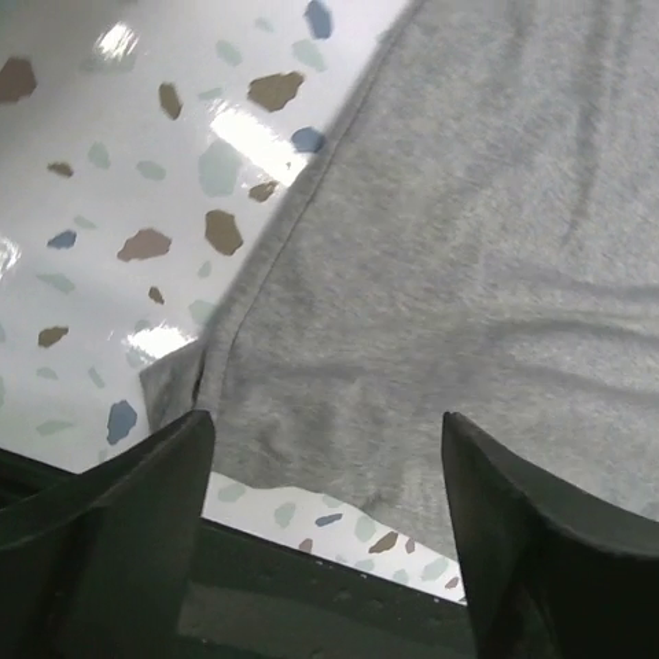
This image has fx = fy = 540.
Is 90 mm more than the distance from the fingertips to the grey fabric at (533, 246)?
No
